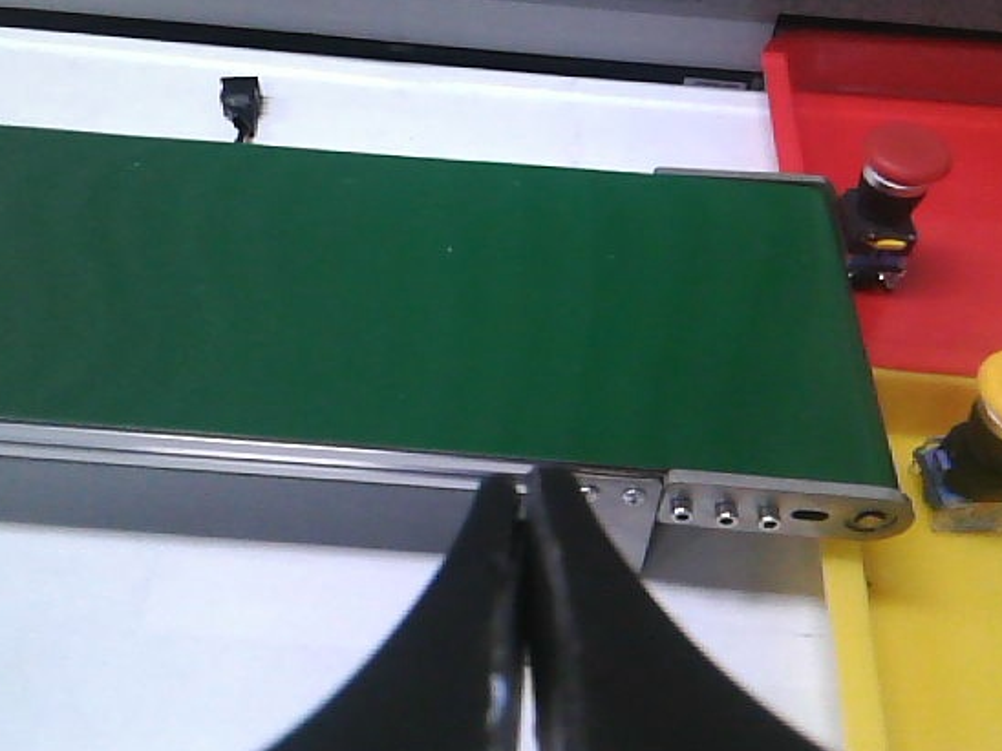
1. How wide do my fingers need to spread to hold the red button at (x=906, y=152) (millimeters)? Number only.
34
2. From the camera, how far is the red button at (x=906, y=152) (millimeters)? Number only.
395
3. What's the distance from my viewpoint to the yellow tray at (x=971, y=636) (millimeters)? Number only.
328
